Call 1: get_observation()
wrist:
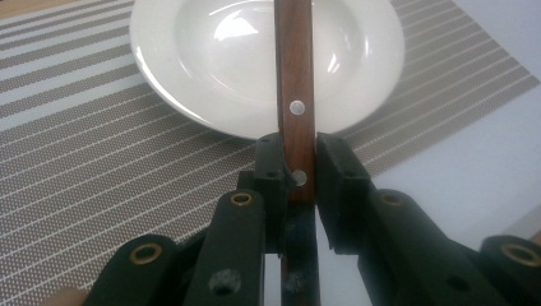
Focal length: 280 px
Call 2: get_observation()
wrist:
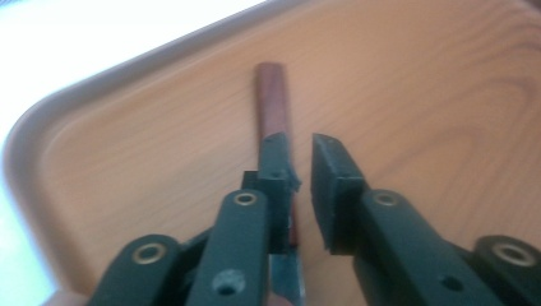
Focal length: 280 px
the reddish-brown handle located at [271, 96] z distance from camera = 15.9 cm
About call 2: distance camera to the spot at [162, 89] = 15.3 cm
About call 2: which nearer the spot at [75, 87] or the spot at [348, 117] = The spot at [75, 87]
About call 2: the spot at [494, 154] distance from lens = 17.1 cm
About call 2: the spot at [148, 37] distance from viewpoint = 17.2 cm
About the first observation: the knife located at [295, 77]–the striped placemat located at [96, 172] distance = 16.6 cm
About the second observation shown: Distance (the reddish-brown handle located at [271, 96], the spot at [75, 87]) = 10.0 cm
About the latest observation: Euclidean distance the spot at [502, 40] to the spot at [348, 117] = 15.6 cm
